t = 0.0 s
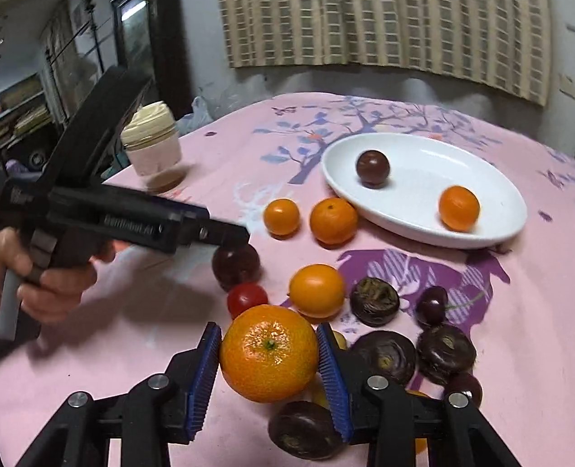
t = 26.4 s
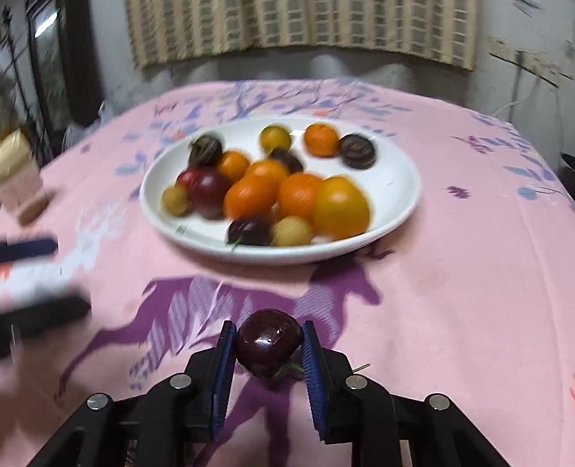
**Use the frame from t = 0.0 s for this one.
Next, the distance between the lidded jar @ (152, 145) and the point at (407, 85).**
around 1.033 m

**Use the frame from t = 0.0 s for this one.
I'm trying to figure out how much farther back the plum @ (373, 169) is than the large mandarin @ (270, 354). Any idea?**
around 0.200 m

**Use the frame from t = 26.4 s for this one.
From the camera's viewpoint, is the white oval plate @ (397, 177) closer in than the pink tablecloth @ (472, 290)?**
no

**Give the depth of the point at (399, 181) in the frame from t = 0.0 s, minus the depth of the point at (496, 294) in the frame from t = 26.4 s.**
0.167 m

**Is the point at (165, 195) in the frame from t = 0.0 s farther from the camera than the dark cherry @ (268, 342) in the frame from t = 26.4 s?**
yes

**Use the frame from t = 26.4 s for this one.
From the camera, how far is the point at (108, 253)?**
around 0.214 m

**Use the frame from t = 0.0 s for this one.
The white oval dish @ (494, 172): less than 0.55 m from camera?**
yes

